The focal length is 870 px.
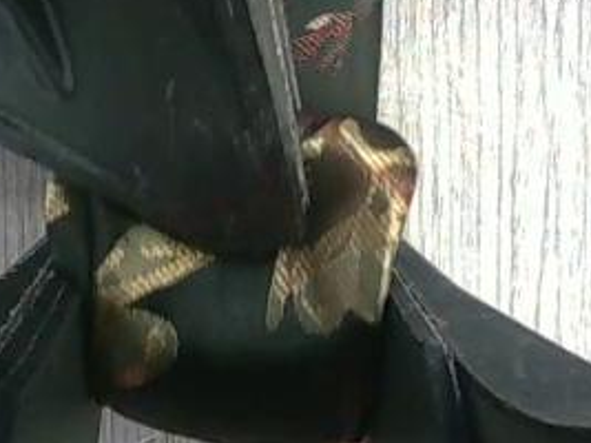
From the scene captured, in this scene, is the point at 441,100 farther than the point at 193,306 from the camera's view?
Yes

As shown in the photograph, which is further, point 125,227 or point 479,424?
point 125,227

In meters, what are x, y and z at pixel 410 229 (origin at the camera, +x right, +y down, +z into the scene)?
(0.020, 0.001, 0.157)

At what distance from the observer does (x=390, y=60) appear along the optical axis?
15.1 centimetres

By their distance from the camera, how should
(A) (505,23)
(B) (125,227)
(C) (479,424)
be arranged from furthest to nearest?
(A) (505,23)
(B) (125,227)
(C) (479,424)

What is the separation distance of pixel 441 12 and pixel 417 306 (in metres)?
0.07

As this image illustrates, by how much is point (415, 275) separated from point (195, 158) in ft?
0.11

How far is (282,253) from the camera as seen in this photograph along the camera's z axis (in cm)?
11.2

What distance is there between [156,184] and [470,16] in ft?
0.25

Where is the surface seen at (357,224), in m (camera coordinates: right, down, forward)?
(0.008, 0.000, 0.111)

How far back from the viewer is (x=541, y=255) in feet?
0.52

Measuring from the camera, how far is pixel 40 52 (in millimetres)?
84

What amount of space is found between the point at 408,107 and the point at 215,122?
6.7 centimetres

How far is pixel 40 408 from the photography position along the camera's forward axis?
9.5 centimetres

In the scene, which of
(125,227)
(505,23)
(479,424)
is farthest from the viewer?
(505,23)

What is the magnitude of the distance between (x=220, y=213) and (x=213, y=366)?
0.074 feet

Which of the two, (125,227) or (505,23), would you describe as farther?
(505,23)

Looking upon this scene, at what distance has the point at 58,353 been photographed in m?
0.10

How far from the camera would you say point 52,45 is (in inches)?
3.30

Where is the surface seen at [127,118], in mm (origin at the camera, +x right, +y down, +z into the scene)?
(-18, -11, 93)

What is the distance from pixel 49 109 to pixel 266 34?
2.5 cm

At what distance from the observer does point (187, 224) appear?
0.351 ft

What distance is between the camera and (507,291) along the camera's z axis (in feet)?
0.53
